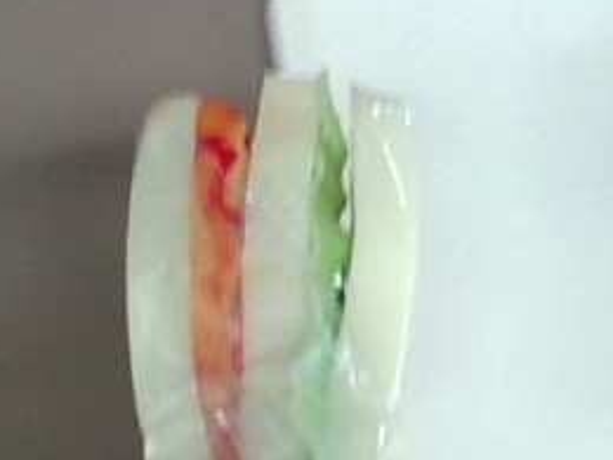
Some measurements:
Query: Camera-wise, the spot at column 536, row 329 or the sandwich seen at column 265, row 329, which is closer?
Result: the sandwich seen at column 265, row 329
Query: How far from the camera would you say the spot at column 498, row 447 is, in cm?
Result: 39.2 centimeters
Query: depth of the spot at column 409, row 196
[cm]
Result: 17.7 centimeters
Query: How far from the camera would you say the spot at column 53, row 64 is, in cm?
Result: 35.8 centimeters
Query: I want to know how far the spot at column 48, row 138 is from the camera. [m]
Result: 0.364 meters
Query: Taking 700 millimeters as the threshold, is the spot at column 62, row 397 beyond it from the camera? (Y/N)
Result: N
